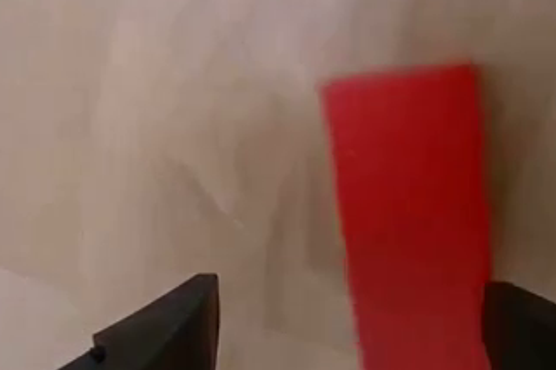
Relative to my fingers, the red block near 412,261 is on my right.
